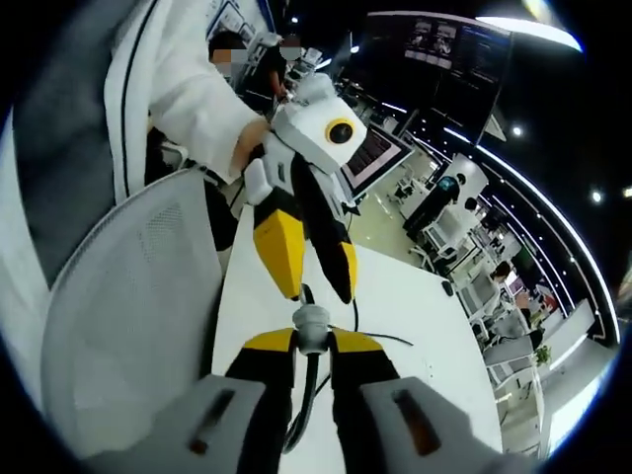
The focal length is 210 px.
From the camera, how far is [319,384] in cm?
32.8

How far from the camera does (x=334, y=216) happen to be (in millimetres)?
175

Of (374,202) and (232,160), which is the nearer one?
(232,160)

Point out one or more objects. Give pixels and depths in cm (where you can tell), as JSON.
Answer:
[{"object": "gland", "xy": [310, 319], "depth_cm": 12.0}, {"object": "black cable", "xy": [310, 391]}]

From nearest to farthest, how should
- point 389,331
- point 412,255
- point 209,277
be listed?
point 209,277 < point 389,331 < point 412,255

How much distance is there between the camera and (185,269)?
256 millimetres

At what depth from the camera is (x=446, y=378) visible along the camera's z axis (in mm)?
480

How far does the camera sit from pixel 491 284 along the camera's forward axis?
5.373 ft

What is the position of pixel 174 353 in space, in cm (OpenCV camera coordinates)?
(-19.8, 16.1, 20.9)

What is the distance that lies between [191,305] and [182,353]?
0.258ft

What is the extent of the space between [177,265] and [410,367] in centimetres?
60.0

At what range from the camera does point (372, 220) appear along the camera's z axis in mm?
3302

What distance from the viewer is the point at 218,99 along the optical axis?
0.617ft

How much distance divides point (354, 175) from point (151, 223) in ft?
1.939

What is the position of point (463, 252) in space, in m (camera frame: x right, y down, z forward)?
(2.703, 0.254, 3.116)

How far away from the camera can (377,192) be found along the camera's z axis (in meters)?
4.748

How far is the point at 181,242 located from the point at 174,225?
0.030 meters

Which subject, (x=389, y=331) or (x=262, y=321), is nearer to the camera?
(x=262, y=321)
